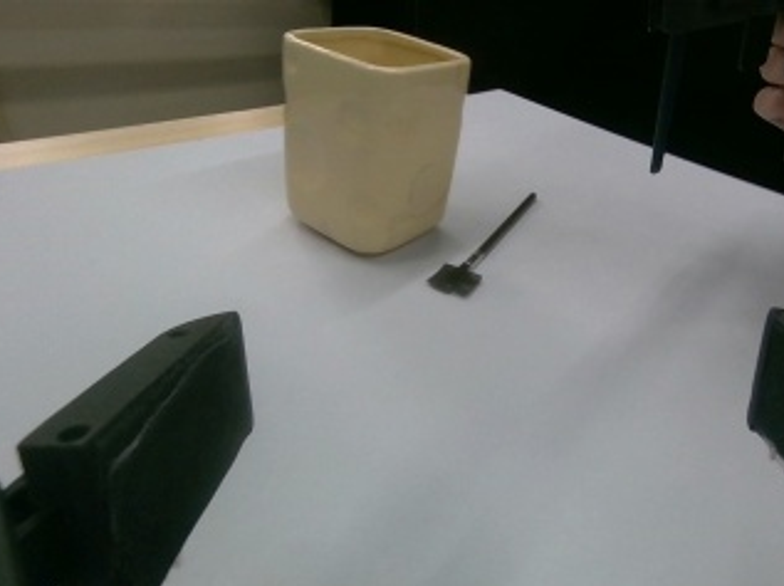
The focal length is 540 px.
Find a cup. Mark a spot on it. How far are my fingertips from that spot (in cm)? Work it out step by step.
Where the fingertips would meet: at (491, 333), depth: about 11.4 cm
Cup: at (374, 80), depth: about 25.6 cm
Forward = object depth - fingertip depth = 25.6 - 11.4 = 14.2 cm
Right of the fingertips: about -4.4 cm
Down from the fingertips: about -11.2 cm
Distance = sqrt(forward^2 + right^2 + down^2) = sqrt(14.2^2 + (-4.4)^2 + (-11.2)^2) = 18.6 cm
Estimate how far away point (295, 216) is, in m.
0.334
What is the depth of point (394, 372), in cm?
24.8
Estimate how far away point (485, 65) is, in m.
1.306
